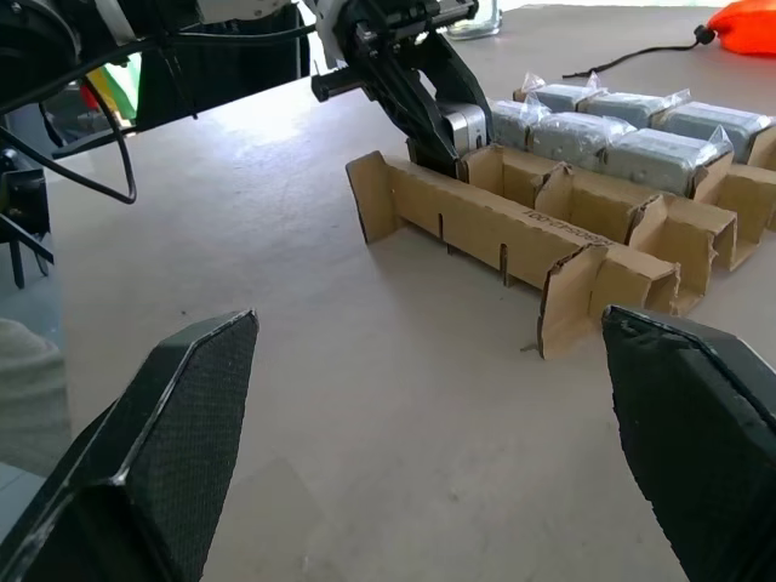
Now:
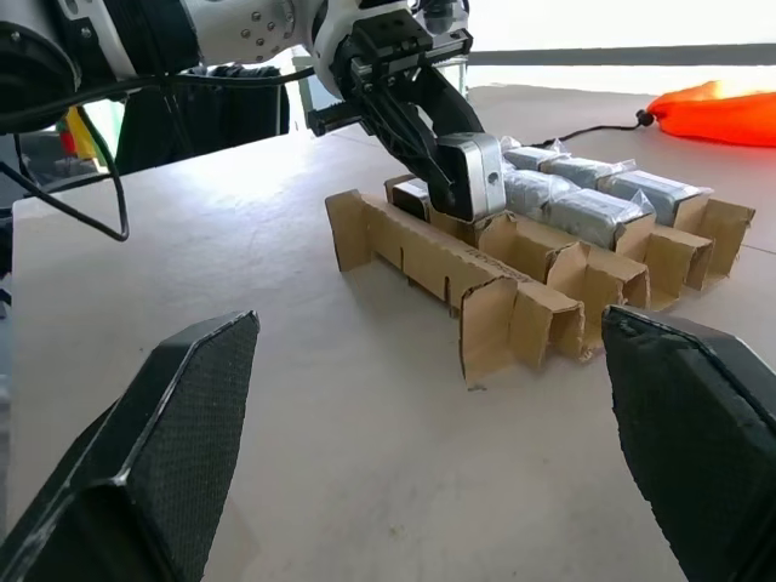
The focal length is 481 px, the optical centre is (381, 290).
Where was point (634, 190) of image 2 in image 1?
[706, 124]
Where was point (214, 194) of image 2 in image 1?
[239, 145]
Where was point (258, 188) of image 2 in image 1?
[285, 137]
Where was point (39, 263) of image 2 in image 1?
[73, 227]
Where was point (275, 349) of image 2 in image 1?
[319, 311]
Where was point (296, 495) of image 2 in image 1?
[354, 465]
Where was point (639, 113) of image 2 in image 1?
[698, 29]
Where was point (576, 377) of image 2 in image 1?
hidden
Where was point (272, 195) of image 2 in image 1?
[300, 144]
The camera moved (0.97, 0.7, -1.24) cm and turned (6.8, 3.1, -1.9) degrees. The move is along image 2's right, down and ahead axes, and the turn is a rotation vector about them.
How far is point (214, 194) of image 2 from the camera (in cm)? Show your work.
Match in image 1: (239, 145)
Lens distortion: small
With the camera's turn undone = (239, 145) rotated by (-6.8, -3.1, 1.9) degrees = (219, 199)
Parallax in x = 219 - 214 = 5 px, too small to triangulate
Estimated depth ~ 48.4 cm
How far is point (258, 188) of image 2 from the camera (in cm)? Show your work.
Match in image 1: (285, 137)
Lens distortion: small
With the camera's turn undone = (285, 137) rotated by (-6.8, -3.1, 1.9) degrees = (265, 193)
Parallax in x = 265 - 258 = 7 px, too small to triangulate
Estimated depth ~ 48.6 cm
